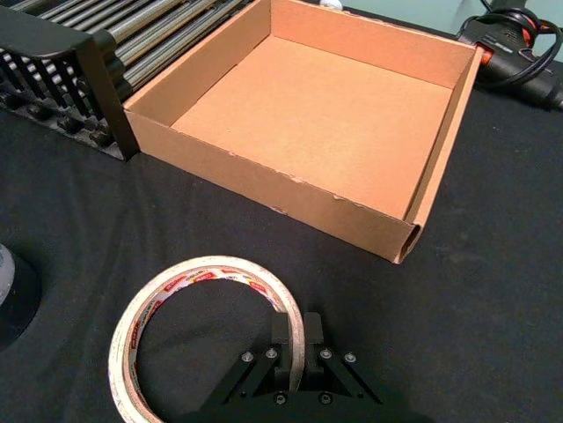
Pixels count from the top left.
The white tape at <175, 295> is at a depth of 19.1 centimeters.
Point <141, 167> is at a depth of 24.6 centimeters.
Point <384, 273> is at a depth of 20.1 centimeters.
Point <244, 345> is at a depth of 17.6 centimeters.
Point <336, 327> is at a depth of 18.2 centimeters.
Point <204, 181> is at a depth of 24.0 centimeters.
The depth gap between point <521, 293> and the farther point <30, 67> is 7.8 centimeters.
